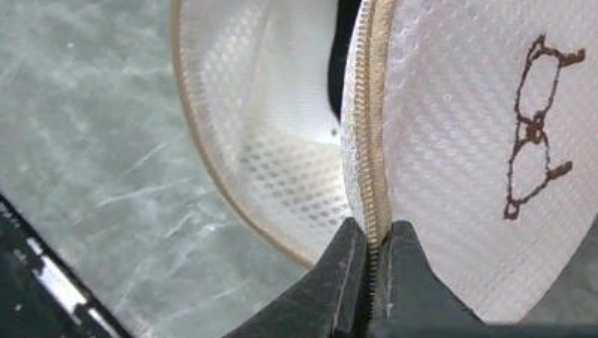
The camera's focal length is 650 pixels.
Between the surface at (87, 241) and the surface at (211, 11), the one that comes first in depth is the surface at (211, 11).
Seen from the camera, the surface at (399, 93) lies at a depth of 14 cm.
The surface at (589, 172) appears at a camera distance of 20 cm.
